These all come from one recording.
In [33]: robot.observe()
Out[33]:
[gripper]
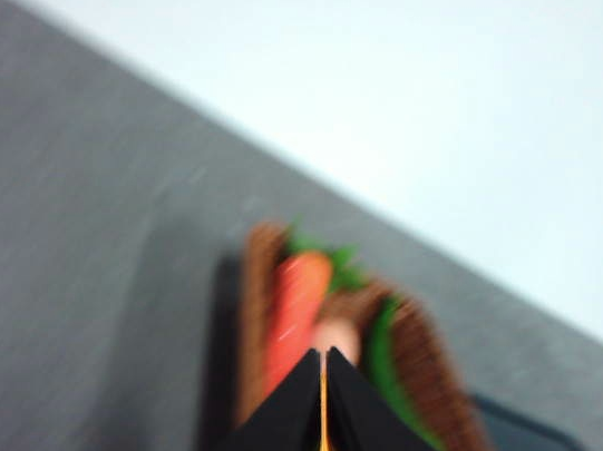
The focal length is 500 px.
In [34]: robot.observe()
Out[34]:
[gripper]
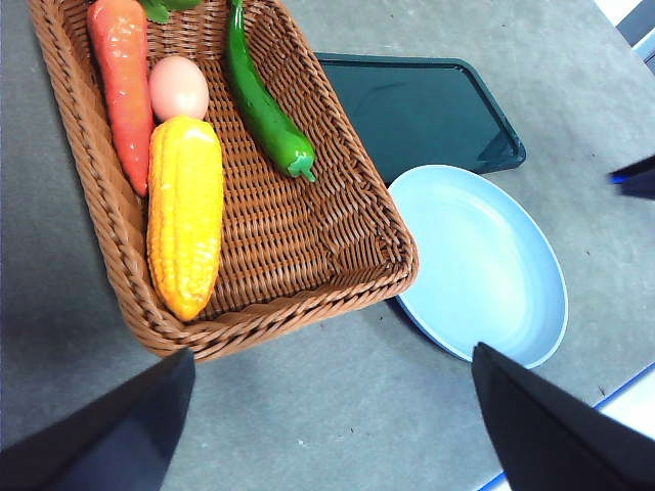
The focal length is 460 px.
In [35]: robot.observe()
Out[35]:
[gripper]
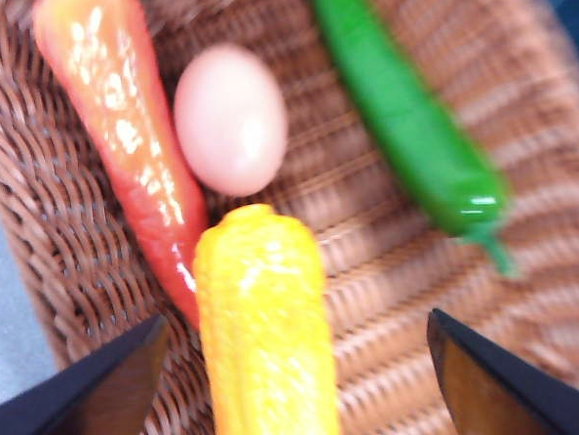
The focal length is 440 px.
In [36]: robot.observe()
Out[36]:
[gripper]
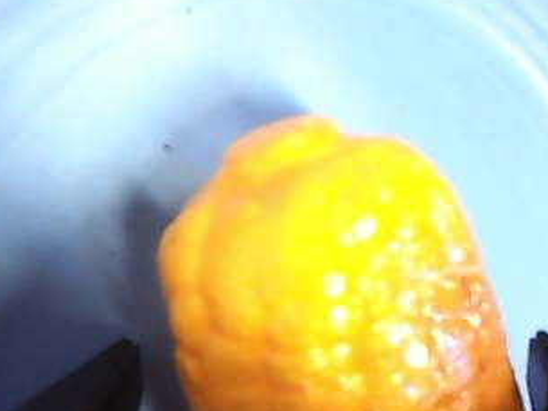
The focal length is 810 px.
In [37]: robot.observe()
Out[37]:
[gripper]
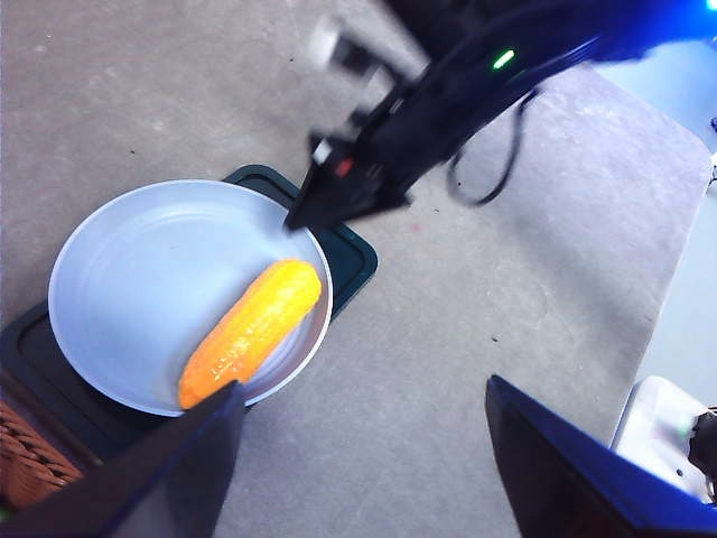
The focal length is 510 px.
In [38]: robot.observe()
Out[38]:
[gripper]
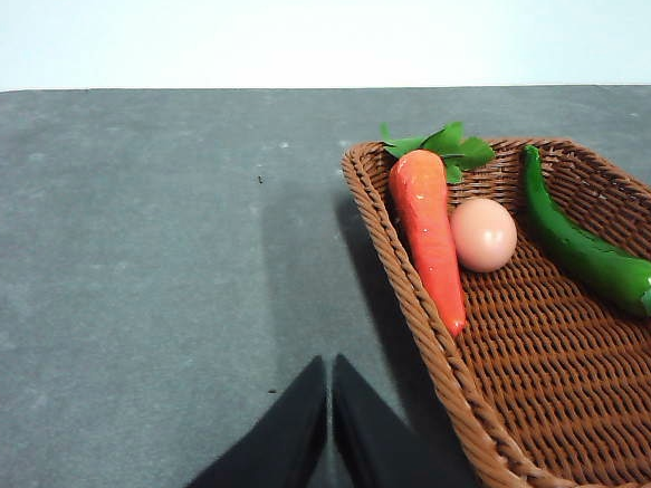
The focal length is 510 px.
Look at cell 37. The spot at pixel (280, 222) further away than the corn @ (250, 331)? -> yes
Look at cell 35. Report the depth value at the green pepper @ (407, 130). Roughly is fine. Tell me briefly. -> Roughly 175 millimeters.
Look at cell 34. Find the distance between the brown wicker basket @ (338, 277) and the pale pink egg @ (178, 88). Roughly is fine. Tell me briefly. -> My estimate is 179 millimeters.
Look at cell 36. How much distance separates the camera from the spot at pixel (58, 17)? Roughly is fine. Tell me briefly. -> I'd say 140 millimeters.
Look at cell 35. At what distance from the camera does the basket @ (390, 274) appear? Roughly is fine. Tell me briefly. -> The basket @ (390, 274) sits about 195 millimeters away.
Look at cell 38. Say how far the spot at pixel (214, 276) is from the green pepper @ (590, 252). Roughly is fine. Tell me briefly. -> Estimated: 242 millimeters.
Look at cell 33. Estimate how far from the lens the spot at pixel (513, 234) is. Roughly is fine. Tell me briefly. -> Roughly 880 millimeters from the viewpoint.
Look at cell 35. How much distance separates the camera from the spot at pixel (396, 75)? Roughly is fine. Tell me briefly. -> Estimated at 180 millimeters.
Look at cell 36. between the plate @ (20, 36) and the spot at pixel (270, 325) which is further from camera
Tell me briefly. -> The plate @ (20, 36) sits farther back.
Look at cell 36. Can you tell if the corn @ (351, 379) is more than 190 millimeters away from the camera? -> no
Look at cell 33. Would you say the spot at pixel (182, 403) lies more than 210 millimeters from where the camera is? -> yes
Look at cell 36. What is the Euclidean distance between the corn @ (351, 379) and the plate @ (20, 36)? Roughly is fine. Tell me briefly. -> About 80 millimeters, straight-line.
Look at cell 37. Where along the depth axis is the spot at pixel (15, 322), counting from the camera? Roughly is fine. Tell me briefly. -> That's 360 millimeters.
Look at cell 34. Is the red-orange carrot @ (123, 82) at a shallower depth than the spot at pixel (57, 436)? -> no
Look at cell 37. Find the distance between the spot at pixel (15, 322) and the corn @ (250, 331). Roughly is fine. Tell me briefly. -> roughly 166 millimeters
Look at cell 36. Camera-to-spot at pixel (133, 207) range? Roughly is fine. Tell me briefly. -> Looks like 153 millimeters.
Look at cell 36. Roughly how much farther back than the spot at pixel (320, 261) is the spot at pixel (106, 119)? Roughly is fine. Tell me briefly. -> Looks like 51 millimeters.
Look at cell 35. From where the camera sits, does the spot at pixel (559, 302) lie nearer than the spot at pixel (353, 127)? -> yes
